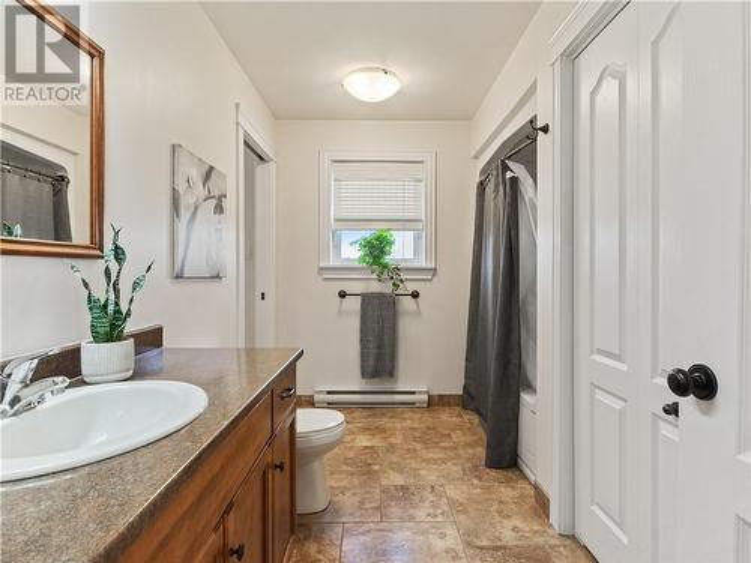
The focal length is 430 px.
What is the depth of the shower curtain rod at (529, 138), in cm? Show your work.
Opposite edges: (504, 156), (549, 125)
Real size ~ 28.8 cm
Apparent size = sqrt((549 - 504)**2 + (156 - 125)**2) = 55 px
Depth = focal length * real size / apparent size = 430 * 28.8 / 55 = 225.2 cm
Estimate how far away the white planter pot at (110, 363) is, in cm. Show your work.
Opposite edges: (80, 360), (134, 360)
Real size ~ 14.7 cm
Apparent size = 134 - 80 = 54 px
Depth = focal length * real size / apparent size = 430 * 14.7 / 54 = 117.1 cm
